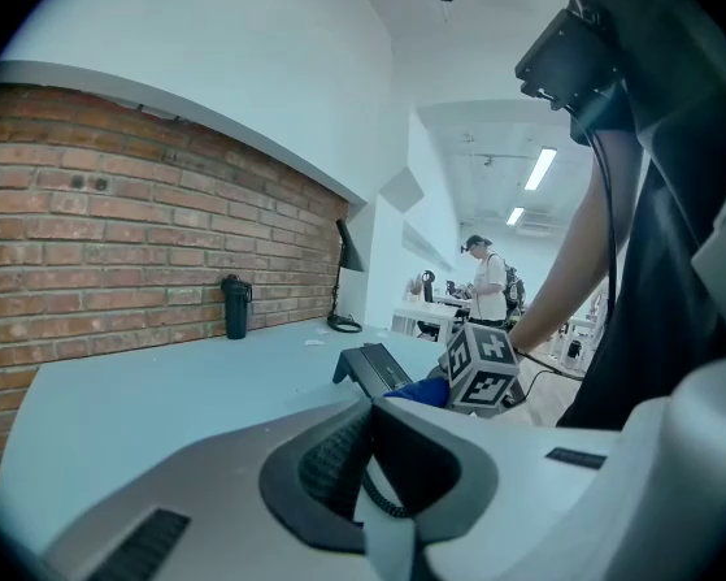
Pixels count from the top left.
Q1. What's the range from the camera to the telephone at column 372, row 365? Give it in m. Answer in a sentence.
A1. The telephone at column 372, row 365 has a depth from the camera of 0.392 meters.

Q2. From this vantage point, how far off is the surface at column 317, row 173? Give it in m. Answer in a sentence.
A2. As far as I can tell, the surface at column 317, row 173 is 0.744 meters from the camera.

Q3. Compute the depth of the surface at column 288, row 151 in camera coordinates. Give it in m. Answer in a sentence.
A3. The distance from the camera to the surface at column 288, row 151 comes out to 0.587 meters.

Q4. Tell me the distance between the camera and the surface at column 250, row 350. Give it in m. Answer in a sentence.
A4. From the lens, the surface at column 250, row 350 is about 0.538 meters away.

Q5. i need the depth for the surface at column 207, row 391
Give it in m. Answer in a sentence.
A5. The camera sees the surface at column 207, row 391 at a depth of 0.312 meters.

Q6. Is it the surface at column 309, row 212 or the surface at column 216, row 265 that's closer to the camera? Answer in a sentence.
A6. Of the surface at column 309, row 212 and the surface at column 216, row 265, the shallower in depth is the surface at column 216, row 265.

